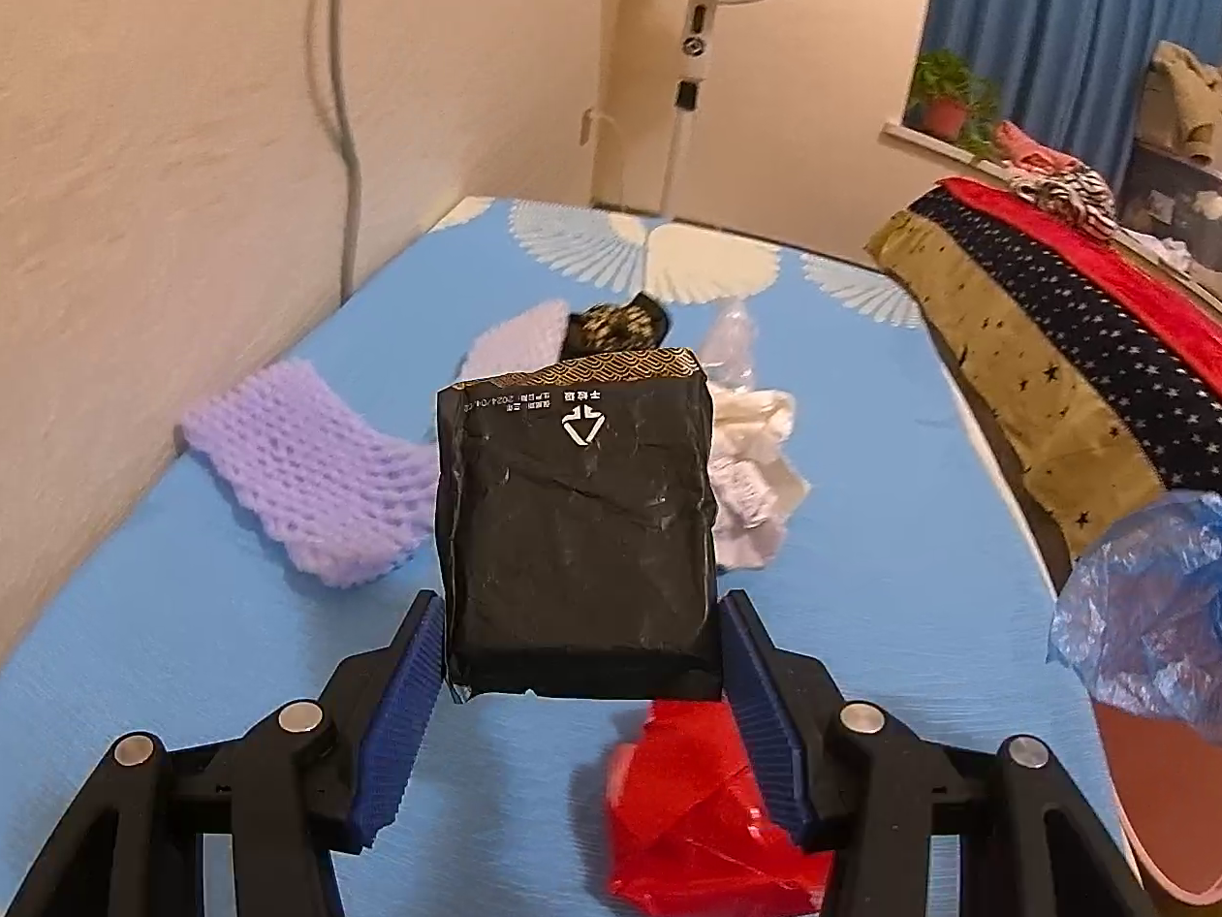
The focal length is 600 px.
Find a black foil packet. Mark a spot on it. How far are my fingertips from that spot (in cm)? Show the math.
Where the fingertips would meet: pixel (583, 609), depth ≈ 13.1 cm
Black foil packet: pixel (576, 499), depth ≈ 12.7 cm
Forward = object depth - fingertip depth = 12.7 - 13.1 = -0.4 cm
Right of the fingertips ≈ -0.2 cm
Down from the fingertips ≈ -2.5 cm
Straight-line distance = √(forward² + right² + down²) = √((-0.4)² + (-0.2)² + (-2.5)²) = 2.5 cm
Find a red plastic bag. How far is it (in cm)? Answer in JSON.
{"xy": [700, 854], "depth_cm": 13.4}
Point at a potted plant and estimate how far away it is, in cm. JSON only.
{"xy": [948, 88], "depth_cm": 127.6}
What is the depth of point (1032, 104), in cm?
147.7
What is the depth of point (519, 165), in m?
0.78
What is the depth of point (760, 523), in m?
0.22
